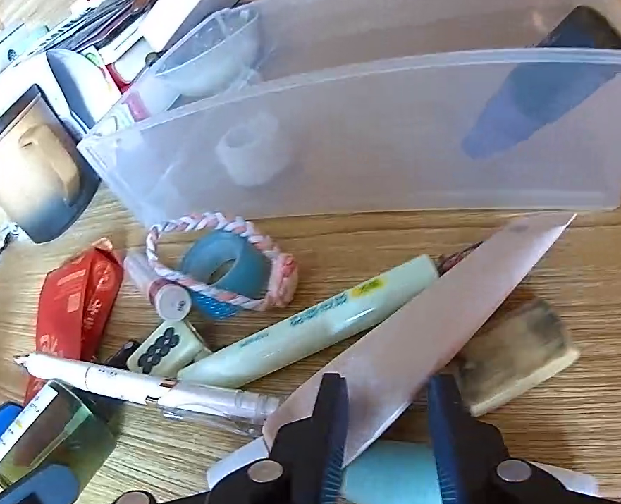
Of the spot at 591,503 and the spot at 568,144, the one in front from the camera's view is the spot at 591,503.
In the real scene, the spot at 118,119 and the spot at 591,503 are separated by 26.5 centimeters, point to point.
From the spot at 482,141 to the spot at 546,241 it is 4.5 centimeters.
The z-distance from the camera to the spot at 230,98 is 16.1 centimeters.
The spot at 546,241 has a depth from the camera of 14.5 centimeters.
